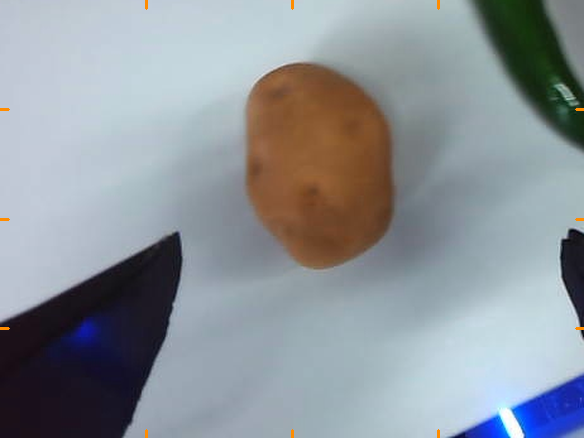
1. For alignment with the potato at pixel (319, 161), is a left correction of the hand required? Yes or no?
Yes.
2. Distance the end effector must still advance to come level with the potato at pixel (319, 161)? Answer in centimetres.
8.5 centimeters or so.
